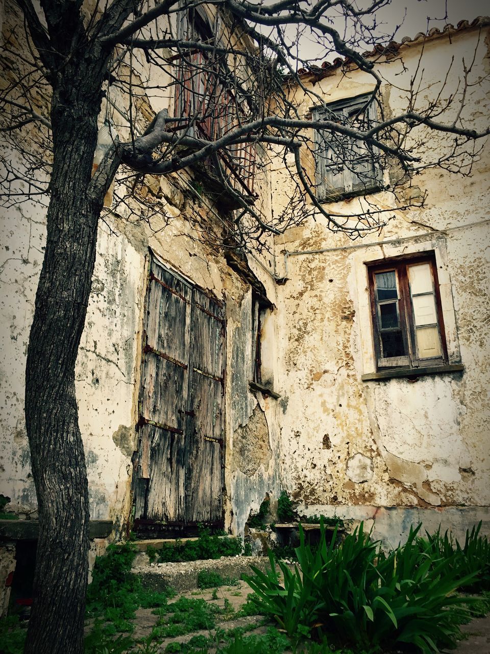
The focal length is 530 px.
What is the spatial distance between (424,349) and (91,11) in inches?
213

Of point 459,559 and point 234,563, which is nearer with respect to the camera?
point 459,559

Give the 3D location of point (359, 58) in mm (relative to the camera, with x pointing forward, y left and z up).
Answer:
(3240, -705, 1651)

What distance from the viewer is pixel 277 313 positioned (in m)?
7.87

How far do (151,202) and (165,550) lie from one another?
9.61 ft

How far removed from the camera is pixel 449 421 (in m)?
6.53

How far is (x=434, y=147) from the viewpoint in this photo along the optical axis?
296 inches

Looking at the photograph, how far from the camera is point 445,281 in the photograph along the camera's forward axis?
7.02 m

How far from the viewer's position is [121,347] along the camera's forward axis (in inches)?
165

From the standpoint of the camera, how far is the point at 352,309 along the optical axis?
24.5 ft

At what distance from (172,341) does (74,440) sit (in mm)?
2962

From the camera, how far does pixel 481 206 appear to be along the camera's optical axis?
7062 millimetres

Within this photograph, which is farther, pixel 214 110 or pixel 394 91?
pixel 394 91

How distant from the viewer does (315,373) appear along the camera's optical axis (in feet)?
24.4

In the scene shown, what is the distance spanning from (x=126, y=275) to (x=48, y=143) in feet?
3.94

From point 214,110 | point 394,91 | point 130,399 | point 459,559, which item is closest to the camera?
point 214,110

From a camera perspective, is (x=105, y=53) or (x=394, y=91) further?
(x=394, y=91)

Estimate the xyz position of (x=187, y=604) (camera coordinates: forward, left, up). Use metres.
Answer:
(3.10, 0.34, -1.63)

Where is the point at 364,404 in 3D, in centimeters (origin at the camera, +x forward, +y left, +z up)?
(704, -160, -103)

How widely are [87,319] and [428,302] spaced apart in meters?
5.01

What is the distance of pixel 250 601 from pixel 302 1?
341 centimetres

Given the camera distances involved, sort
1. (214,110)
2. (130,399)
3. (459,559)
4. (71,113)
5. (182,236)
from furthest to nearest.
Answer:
1. (182,236)
2. (130,399)
3. (459,559)
4. (214,110)
5. (71,113)

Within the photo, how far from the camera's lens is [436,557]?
10.6 feet
